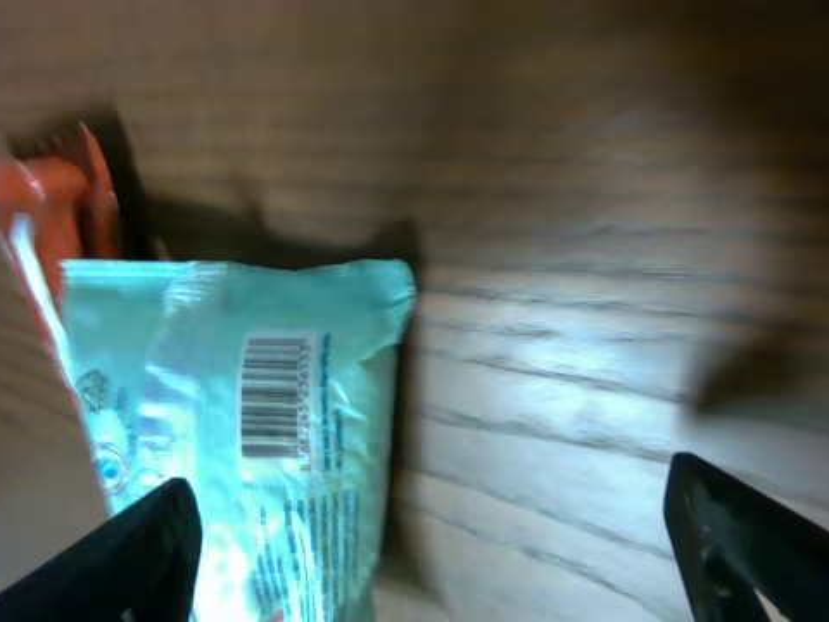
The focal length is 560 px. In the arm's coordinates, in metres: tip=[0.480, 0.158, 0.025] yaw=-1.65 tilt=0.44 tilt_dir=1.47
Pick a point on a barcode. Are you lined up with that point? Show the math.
Barcode: at (277, 355)
Where the gripper would land: (487, 405)
Error right in the picture ≈ -0.036 m
Error up in the picture ≈ 0.015 m
Picture right, in the arm's axes = (cos(yaw), sin(yaw)) = (cos(-1.65), sin(-1.65)) = (-0.079, -0.997)
Picture up, in the arm's axes = (-sin(yaw), cos(yaw)) = (0.997, -0.079)
Move = error right × picture right + error up × picture up = -0.036 × (-0.079, -0.997) + 0.015 × (0.997, -0.079) = (0.018, 0.035) m
Goal = tip + move = (0.480, 0.158) + (0.018, 0.035) = (0.498, 0.193) m
Length of the move = √(0.018² + 0.035²) = 0.039 m
Lined up (within 0.02 m)? 0.039 ≥ 0.02, so no
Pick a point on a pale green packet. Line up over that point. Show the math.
Pale green packet: at (232, 361)
Where the gripper would land: (487, 405)
Error right in the picture ≈ -0.045 m
Error up in the picture ≈ 0.013 m
Picture right, in the arm's axes = (cos(yaw), sin(yaw)) = (cos(-1.65), sin(-1.65)) = (-0.079, -0.997)
Picture up, in the arm's axes = (-sin(yaw), cos(yaw)) = (0.997, -0.079)
Move = error right × picture right + error up × picture up = -0.045 × (-0.079, -0.997) + 0.013 × (0.997, -0.079) = (0.017, 0.044) m
Goal = tip + move = (0.480, 0.158) + (0.017, 0.044) = (0.497, 0.202) m
Length of the move = √(0.017² + 0.044²) = 0.047 m
Lined up before moving (within 0.02 m)? 0.047 ≥ 0.02, so no
